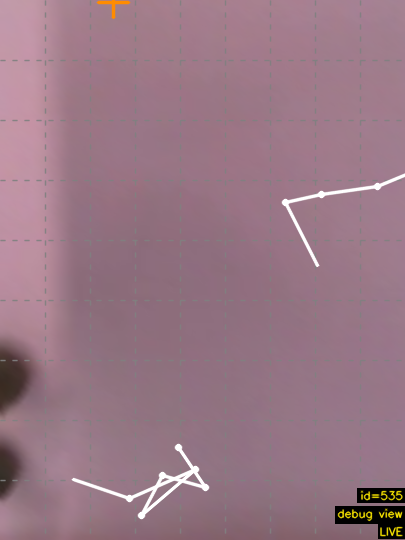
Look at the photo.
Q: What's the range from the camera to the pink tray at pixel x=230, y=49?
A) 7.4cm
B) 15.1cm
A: B)
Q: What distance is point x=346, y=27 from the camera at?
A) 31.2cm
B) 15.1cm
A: B)
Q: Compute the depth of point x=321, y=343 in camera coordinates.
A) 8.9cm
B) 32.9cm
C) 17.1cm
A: C)
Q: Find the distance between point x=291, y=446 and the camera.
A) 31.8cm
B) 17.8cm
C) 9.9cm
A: B)
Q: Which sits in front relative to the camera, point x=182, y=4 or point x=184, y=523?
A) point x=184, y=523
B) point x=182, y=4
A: B)
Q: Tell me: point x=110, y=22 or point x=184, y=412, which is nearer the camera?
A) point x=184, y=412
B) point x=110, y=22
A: B)
